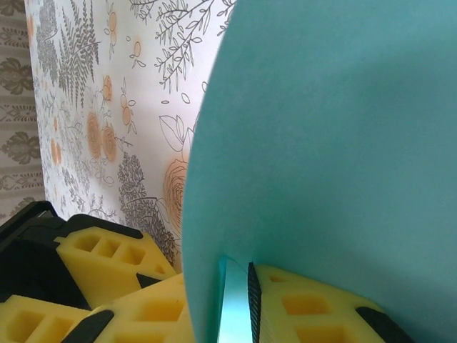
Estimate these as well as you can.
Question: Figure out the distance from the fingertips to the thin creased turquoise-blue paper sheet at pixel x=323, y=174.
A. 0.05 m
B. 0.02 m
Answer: A

